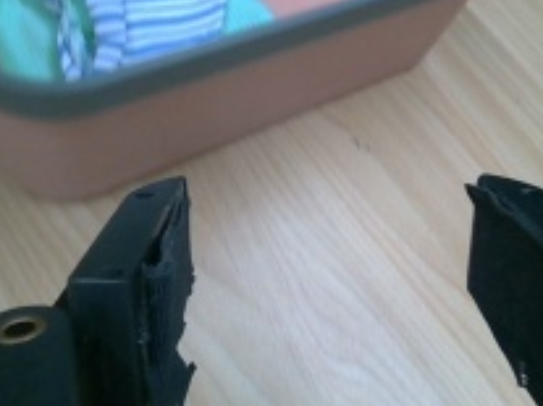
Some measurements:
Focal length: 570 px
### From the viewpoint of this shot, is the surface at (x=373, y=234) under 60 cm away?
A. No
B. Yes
B

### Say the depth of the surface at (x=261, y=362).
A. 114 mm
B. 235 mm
B

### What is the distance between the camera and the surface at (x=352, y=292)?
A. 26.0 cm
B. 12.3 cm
A

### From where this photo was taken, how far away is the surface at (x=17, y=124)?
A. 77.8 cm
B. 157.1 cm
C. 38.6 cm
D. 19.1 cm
D

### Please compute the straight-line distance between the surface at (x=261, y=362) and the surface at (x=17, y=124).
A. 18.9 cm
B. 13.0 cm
B

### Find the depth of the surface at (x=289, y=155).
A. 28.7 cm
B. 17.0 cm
A

